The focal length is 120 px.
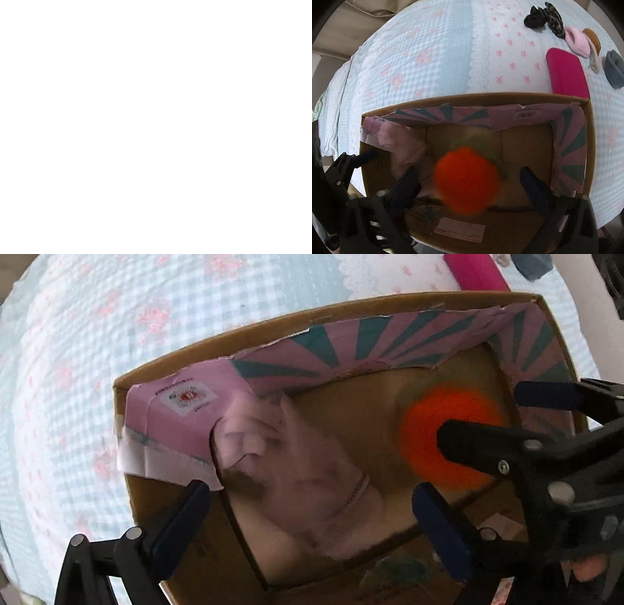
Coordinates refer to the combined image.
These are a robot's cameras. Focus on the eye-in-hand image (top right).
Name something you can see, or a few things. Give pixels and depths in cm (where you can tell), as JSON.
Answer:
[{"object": "bed", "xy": [437, 64], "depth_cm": 21.5}, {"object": "magenta roll", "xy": [566, 75]}, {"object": "cardboard box", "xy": [474, 99], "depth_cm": 9.2}]

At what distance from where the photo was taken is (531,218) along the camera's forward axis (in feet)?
0.41

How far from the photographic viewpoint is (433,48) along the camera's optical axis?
0.726 feet

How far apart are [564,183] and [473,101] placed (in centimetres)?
13.7

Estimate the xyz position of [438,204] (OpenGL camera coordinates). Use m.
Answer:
(-0.055, -0.136, -0.193)

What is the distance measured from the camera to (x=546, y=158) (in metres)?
0.15

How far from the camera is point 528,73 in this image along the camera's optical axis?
0.17 meters

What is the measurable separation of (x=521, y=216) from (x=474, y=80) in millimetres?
235

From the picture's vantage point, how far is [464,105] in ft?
0.34

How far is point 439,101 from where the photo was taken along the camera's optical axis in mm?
101

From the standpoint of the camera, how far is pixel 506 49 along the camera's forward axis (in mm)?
176

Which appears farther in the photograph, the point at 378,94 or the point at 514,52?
the point at 378,94

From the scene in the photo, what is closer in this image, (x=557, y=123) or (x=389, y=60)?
(x=557, y=123)

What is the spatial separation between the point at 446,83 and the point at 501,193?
212mm

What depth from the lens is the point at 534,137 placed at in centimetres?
15.9

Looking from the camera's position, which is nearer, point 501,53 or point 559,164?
point 559,164

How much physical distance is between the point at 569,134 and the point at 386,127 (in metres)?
0.27

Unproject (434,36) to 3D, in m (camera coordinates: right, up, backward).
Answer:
(-0.085, 0.248, -0.223)
